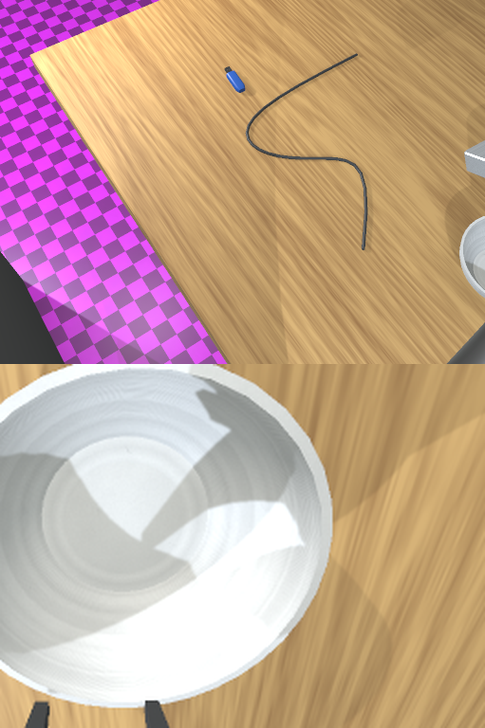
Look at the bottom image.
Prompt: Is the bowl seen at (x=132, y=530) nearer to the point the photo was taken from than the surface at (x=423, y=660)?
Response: yes

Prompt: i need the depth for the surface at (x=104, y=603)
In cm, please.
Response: ~16.8 centimetres

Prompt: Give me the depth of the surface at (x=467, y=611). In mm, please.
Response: ~239 millimetres

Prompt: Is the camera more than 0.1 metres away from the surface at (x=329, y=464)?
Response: yes

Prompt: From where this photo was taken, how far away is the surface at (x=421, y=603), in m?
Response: ~0.229 metres

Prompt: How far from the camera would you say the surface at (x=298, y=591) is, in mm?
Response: ~152 millimetres

